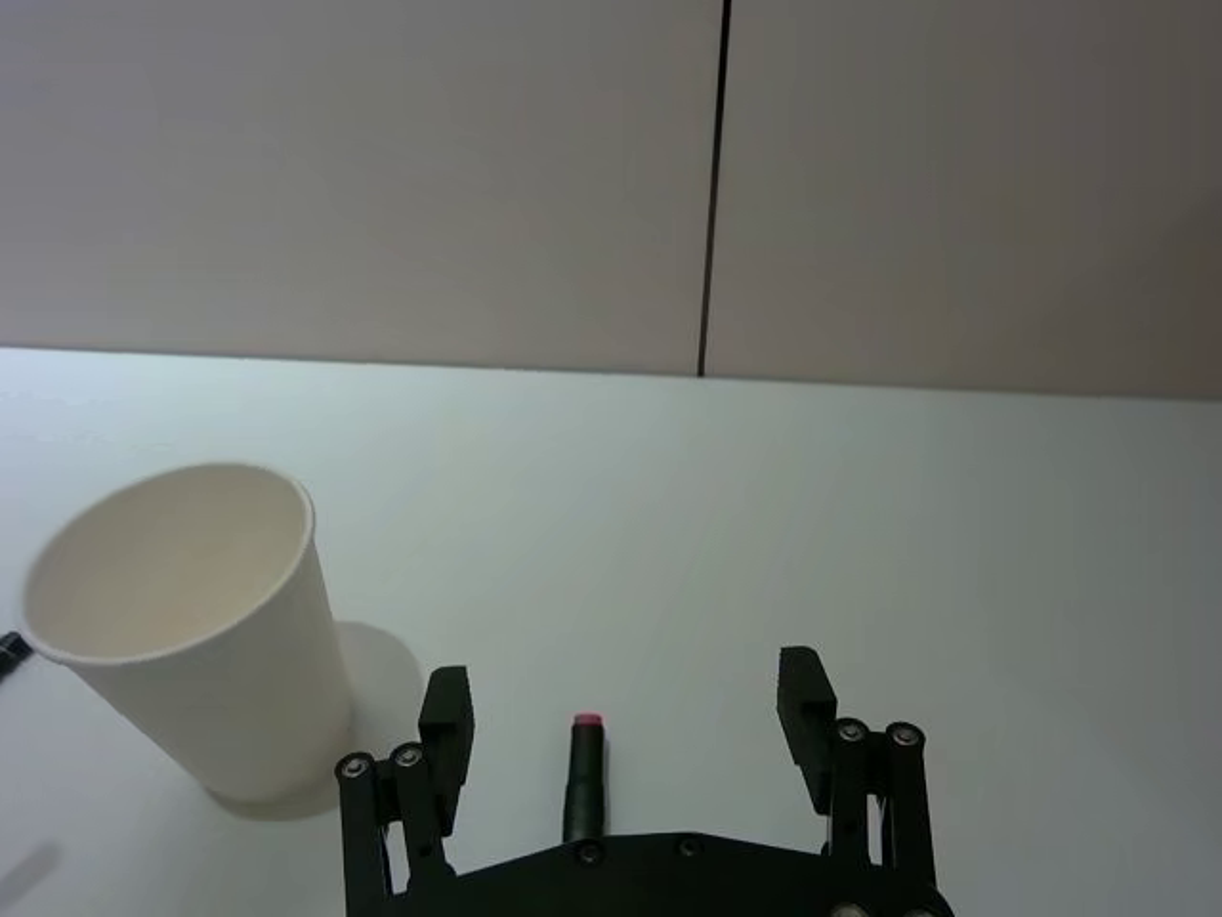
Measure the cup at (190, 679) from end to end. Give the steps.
Physical size ≈ 12.1 cm
Edges: (149, 477), (214, 792)
Size in pixels = √((214 − 149)² + (792 − 477)²) = 322 px
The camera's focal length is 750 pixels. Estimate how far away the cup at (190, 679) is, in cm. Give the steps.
Distance = focal length × physical size / size in pixels = 750 × 12.1 / 322 = 28.2 cm
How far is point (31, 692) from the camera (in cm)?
34.1
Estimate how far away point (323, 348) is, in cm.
52.5
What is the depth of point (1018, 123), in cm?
37.8
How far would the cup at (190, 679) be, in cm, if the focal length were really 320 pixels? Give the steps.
Distance = focal length × physical size / size in pixels = 320 × 12.1 / 322 = 12.0 cm
